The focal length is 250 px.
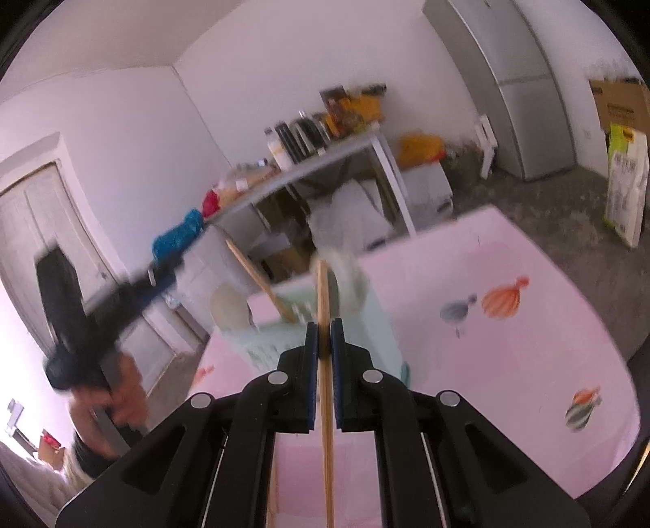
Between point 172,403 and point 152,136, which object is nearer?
point 172,403

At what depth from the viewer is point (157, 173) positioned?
1.642 meters

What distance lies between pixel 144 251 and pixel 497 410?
1943 mm

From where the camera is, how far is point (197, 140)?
2.095 m

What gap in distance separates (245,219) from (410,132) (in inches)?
65.46

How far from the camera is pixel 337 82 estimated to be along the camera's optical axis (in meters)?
1.710

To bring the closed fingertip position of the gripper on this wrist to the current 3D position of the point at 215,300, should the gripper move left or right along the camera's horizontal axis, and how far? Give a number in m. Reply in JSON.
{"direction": "left", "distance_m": 0.130}

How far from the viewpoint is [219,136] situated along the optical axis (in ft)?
7.426

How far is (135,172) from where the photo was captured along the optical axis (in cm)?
145.5

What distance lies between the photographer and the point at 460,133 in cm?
169.1

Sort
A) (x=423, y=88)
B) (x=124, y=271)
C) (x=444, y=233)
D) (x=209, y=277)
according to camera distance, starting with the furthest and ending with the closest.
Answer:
(x=423, y=88)
(x=124, y=271)
(x=209, y=277)
(x=444, y=233)

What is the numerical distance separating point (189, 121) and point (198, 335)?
2.132 metres

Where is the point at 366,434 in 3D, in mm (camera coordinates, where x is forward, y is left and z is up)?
(224, -48, -179)

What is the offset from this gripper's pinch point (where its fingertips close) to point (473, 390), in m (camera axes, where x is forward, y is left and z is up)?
(0.073, -0.157, -0.091)

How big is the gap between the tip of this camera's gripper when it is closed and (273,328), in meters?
0.106

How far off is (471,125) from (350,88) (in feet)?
3.566

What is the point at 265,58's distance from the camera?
1.685m

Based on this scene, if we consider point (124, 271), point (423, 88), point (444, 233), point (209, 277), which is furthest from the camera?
point (423, 88)

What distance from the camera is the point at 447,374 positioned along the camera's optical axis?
0.779 ft

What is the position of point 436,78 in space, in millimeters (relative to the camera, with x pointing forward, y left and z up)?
(1472, -959, 1583)

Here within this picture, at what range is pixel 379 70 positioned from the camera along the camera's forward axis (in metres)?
1.564

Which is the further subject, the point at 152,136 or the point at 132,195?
the point at 152,136

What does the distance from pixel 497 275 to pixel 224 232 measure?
1.197 meters

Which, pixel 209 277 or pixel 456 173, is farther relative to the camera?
pixel 456 173

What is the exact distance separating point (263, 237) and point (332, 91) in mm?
1209

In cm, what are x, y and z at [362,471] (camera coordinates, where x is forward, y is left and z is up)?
(18.6, -4.0, -20.3)

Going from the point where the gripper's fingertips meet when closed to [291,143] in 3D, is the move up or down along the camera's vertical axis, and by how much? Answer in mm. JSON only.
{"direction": "up", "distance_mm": 616}
